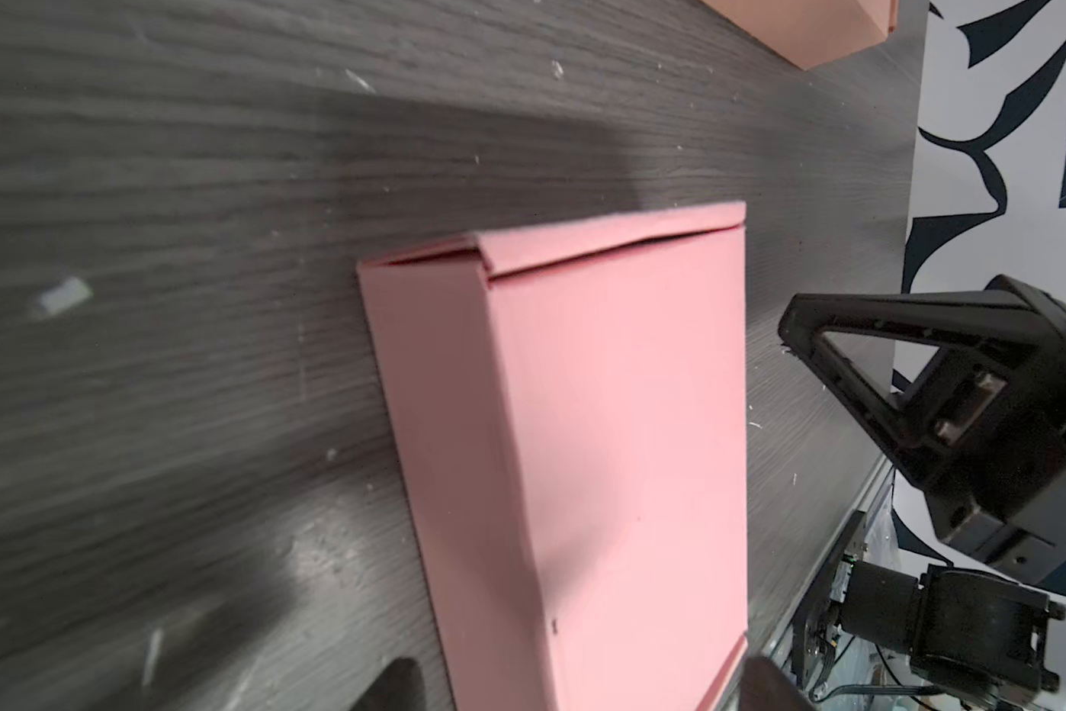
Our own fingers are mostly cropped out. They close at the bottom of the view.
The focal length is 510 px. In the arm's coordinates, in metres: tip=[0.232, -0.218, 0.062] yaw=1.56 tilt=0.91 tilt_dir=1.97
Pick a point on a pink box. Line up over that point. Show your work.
Pink box: at (560, 339)
Going straight down, the gripper lands at: (479, 636)
Offset right in the picture: about 0.008 m
Offset up in the picture: about 0.059 m
Picture right, in the arm's axes = (cos(yaw), sin(yaw)) = (cos(1.56), sin(1.56)) = (0.011, 1.000)
Picture up, in the arm's axes = (-sin(yaw), cos(yaw)) = (-1.000, 0.011)
Move = offset right * picture right + offset up * picture up = 0.008 * (0.011, 1.000) + 0.059 * (-1.000, 0.011) = (-0.059, 0.009) m
New position = tip + move = (0.232, -0.218) + (-0.059, 0.009) = (0.173, -0.209) m
Distance to move = sqrt((-0.059)^2 + 0.009^2) = 0.060 m
Lined up before the move (within 0.02 m)? 0.060 >= 0.02, so no
